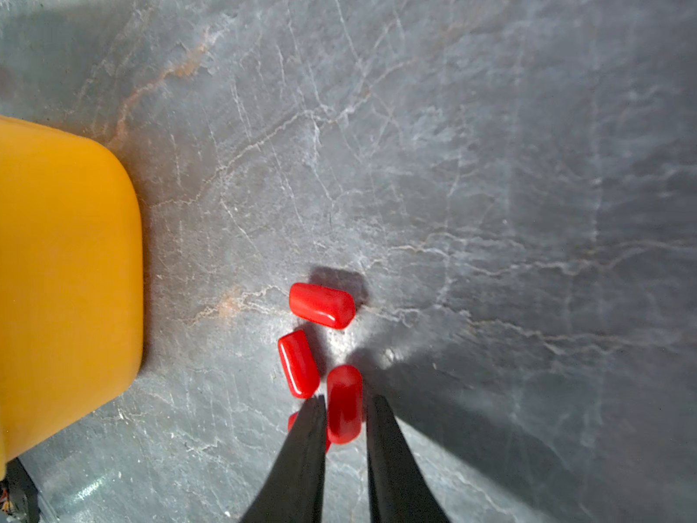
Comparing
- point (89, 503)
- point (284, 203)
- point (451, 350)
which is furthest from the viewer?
point (89, 503)

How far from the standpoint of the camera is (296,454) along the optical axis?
7.1 cm

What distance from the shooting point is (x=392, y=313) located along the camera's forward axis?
0.096 metres

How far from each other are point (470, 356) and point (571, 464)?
0.034m

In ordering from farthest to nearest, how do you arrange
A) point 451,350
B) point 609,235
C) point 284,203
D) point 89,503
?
point 89,503 > point 284,203 > point 451,350 > point 609,235

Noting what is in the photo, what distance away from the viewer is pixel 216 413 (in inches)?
5.98

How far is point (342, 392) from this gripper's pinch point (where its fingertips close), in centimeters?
0.8

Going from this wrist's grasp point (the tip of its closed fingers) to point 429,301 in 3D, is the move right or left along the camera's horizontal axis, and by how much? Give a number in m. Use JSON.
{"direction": "right", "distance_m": 0.025}

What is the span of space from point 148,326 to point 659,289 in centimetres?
21.7

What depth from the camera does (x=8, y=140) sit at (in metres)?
0.109

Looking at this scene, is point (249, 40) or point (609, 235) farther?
point (249, 40)

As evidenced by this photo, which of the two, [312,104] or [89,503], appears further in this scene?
[89,503]

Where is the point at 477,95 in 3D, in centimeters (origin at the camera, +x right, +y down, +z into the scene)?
(3.3, -4.0, 7.5)

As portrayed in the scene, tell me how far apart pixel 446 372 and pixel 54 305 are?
0.512 ft

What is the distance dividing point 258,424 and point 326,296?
0.262 feet

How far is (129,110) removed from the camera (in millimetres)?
148

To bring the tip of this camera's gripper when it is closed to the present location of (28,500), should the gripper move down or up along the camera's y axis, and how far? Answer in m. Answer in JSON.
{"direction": "down", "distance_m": 0.228}

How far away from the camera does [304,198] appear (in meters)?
0.105

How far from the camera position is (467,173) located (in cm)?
7.9

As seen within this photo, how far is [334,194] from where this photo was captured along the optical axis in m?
0.099

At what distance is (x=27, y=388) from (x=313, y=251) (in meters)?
0.129

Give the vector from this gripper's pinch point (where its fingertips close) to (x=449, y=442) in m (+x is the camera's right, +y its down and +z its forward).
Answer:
(0.032, 0.005, -0.003)

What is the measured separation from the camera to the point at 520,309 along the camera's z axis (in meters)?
0.078

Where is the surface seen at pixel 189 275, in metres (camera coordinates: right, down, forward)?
(-0.080, 0.006, 0.145)

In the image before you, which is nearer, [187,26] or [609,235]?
[609,235]

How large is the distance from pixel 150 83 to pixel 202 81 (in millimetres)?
39

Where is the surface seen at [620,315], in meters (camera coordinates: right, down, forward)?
(0.063, 0.012, 0.069)
